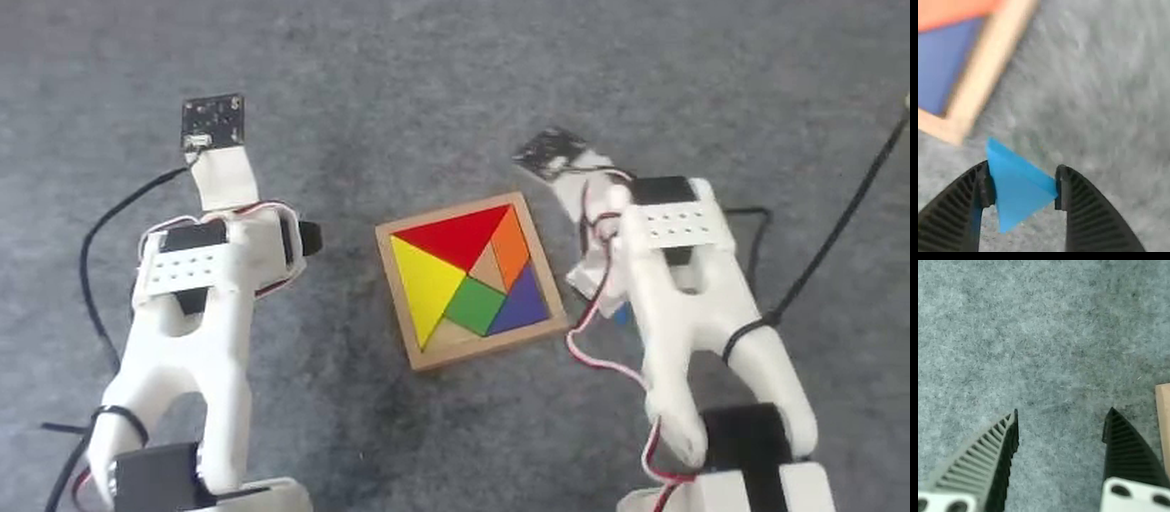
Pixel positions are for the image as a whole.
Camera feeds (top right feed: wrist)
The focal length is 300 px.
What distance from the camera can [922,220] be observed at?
0.289ft

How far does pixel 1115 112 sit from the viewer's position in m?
0.15

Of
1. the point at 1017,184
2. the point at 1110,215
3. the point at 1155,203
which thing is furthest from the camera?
the point at 1155,203

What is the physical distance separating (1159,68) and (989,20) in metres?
0.08

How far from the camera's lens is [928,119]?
134 millimetres

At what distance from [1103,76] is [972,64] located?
0.06m

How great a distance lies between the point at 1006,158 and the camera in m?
0.11

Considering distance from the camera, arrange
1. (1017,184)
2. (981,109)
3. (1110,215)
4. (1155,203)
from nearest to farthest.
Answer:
(1110,215), (1017,184), (981,109), (1155,203)

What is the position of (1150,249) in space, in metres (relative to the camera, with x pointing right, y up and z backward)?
(0.064, -0.074, -0.182)

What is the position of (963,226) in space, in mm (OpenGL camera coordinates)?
(-24, -30, -90)

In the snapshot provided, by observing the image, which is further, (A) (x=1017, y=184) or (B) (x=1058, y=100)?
(B) (x=1058, y=100)

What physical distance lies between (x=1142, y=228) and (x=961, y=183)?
117mm

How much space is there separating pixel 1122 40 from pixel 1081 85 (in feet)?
0.09

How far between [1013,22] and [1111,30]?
0.04 m

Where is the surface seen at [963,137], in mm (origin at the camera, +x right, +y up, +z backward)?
(-39, -5, -143)

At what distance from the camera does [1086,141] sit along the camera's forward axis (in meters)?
0.15

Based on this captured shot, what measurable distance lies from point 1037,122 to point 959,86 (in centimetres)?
4.0

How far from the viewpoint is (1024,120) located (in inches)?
5.67

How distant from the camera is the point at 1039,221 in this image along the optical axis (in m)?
0.17

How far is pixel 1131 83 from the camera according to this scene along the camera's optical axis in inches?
5.58

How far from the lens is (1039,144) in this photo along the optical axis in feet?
0.49

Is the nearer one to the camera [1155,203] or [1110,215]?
[1110,215]

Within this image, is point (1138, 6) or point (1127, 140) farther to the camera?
point (1127, 140)
